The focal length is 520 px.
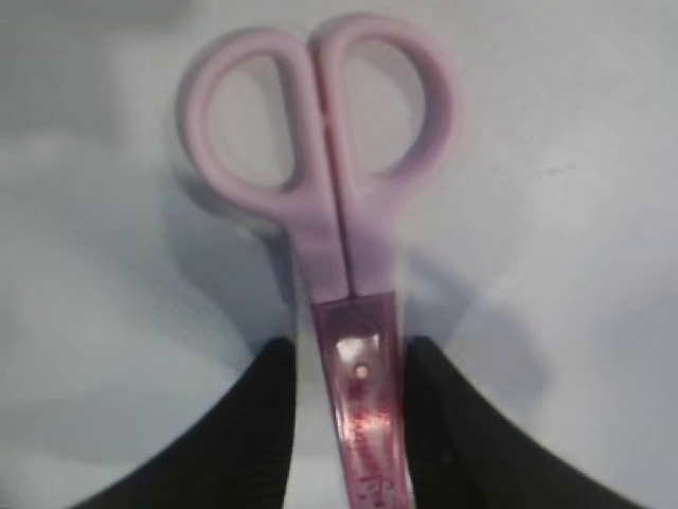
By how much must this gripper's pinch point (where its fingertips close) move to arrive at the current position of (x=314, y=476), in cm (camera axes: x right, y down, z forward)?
(-0.8, 2.6, 0.7)

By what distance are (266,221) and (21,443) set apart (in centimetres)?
7.8

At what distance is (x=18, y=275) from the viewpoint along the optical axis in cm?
10.9

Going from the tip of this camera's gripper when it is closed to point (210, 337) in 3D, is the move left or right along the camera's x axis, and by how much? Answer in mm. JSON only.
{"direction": "left", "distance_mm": 31}

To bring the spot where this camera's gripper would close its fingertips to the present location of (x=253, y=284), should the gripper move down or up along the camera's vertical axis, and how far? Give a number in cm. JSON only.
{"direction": "up", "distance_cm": 2.2}

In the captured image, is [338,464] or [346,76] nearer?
[346,76]

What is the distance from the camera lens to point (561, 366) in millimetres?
121

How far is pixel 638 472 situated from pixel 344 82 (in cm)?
11.9

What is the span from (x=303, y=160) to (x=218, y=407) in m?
0.05

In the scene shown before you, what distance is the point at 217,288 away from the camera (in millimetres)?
112

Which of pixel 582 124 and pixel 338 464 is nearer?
pixel 582 124

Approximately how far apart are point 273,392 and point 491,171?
0.06 meters

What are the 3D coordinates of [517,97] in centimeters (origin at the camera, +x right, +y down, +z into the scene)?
(3.5, -2.7, 10.2)

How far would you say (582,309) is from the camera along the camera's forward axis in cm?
11.7

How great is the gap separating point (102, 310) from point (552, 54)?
10.5 cm

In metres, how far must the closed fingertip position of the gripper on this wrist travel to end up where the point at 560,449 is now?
0.06

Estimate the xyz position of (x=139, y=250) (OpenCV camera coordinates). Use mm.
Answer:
(-41, 3, 108)

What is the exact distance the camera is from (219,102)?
10.0cm

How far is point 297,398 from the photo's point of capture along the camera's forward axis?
0.12 meters

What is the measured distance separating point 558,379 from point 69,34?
0.409 ft

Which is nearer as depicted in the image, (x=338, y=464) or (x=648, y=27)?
(x=648, y=27)

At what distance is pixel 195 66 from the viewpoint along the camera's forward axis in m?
0.10

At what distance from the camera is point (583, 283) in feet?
0.38

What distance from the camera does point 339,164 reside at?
0.10m

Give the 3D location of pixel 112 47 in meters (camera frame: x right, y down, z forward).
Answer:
(-0.042, -0.035, 0.096)
